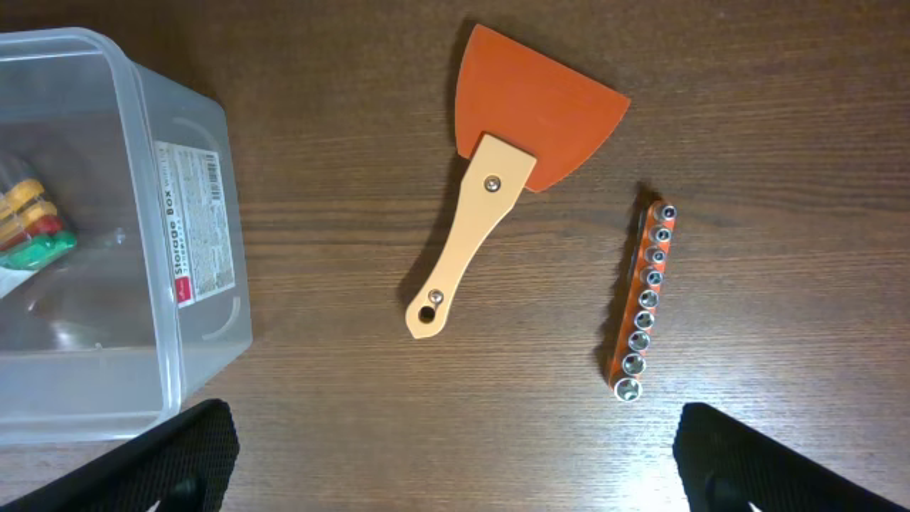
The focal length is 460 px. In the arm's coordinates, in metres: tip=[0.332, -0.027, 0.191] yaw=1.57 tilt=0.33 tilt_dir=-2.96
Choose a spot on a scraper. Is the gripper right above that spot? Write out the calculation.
Scraper: pixel (538, 114)
Going straight down, the gripper lands at: (472, 275)
Offset right in the picture ≈ 0.037 m
Offset up in the picture ≈ 0.097 m
Picture right, in the arm's axes = (cos(yaw), sin(yaw)) = (cos(1.57), sin(1.57)) = (0.001, 1.000)
Picture up, in the arm's axes = (-sin(yaw), cos(yaw)) = (-1.000, 0.001)
Move = offset right × picture right + offset up × picture up = 0.037 × (0.001, 1.000) + 0.097 × (-1.000, 0.001) = (-0.097, 0.037) m
New position = tip + move = (0.332, -0.027) + (-0.097, 0.037) = (0.235, 0.010) m
Distance to move = √((-0.097)² + 0.037²) = 0.104 m
Lined up (within 0.02 m)? 0.104 ≥ 0.02, so no
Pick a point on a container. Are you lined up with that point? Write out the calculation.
Container: pixel (124, 322)
Going straight down, the gripper lands at: (472, 275)
Offset right in the picture ≈ -0.242 m
Offset up in the picture ≈ -0.037 m
Picture right, in the arm's axes = (cos(yaw), sin(yaw)) = (cos(1.57), sin(1.57)) = (0.001, 1.000)
Picture up, in the arm's axes = (-sin(yaw), cos(yaw)) = (-1.000, 0.001)
Move = offset right × picture right + offset up × picture up = -0.242 × (0.001, 1.000) + (-0.037) × (-1.000, 0.001) = (0.037, -0.242) m
New position = tip + move = (0.332, -0.027) + (0.037, -0.242) = (0.369, -0.269) m
Distance to move = √(0.037² + (-0.242)²) = 0.245 m
Lined up (within 0.02 m)? 0.245 ≥ 0.02, so no
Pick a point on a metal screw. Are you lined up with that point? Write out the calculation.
Metal screw: pixel (491, 184)
Going straight down, the gripper lands at: (472, 275)
Offset right in the picture ≈ 0.011 m
Offset up in the picture ≈ 0.057 m
Picture right, in the arm's axes = (cos(yaw), sin(yaw)) = (cos(1.57), sin(1.57)) = (0.001, 1.000)
Picture up, in the arm's axes = (-sin(yaw), cos(yaw)) = (-1.000, 0.001)
Move = offset right × picture right + offset up × picture up = 0.011 × (0.001, 1.000) + 0.057 × (-1.000, 0.001) = (-0.057, 0.011) m
New position = tip + move = (0.332, -0.027) + (-0.057, 0.011) = (0.275, -0.016) m
Distance to move = √((-0.057)² + 0.011²) = 0.058 m
Lined up (within 0.02 m)? 0.058 ≥ 0.02, so no
